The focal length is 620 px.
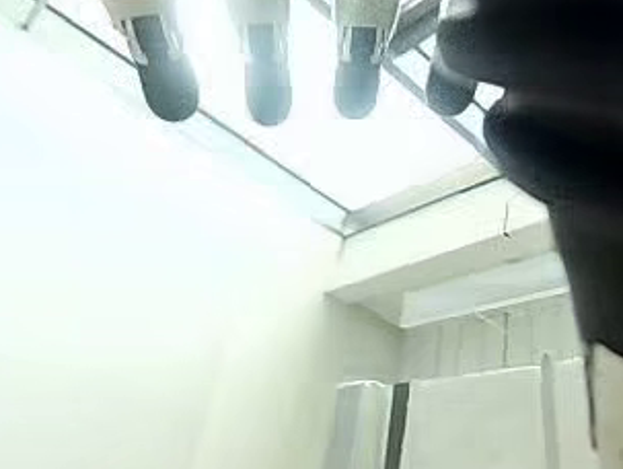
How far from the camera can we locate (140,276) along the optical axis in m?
2.12

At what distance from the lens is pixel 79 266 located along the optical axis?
2.01m

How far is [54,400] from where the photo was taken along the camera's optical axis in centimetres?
186.0

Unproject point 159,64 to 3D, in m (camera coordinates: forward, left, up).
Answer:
(0.163, 0.039, 0.045)

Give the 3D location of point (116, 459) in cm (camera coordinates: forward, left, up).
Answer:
(190.9, 54.7, -63.3)

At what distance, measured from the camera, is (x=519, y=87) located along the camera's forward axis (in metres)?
0.06

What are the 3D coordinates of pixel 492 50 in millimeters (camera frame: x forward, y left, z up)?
(63, -19, 19)

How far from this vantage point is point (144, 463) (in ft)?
6.40

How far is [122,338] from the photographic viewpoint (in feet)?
6.63

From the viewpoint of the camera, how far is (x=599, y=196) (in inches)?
2.33

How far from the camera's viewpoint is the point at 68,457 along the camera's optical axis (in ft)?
6.04

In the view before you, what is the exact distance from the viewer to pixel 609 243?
63 millimetres
